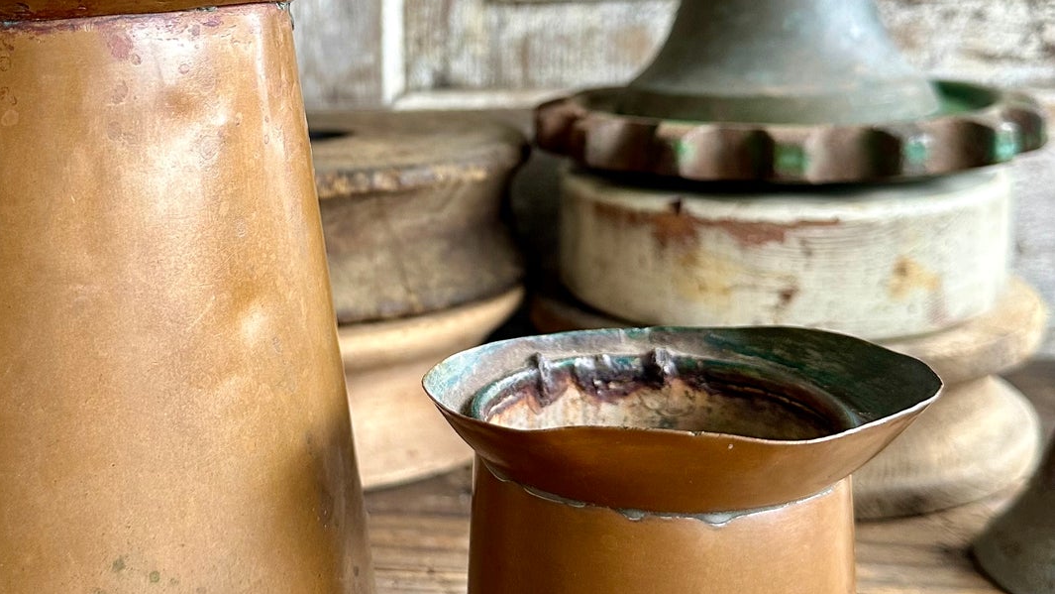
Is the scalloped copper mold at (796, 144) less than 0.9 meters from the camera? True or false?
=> True
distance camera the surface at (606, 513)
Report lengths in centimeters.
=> Approximately 29.6 centimeters
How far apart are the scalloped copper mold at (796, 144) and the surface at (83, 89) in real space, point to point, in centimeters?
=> Approximately 20.7 centimeters
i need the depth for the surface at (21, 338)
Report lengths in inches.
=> Approximately 12.1 inches
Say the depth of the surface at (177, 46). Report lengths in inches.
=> Approximately 12.2 inches
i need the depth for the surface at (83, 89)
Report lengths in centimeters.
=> Approximately 30.5 centimeters
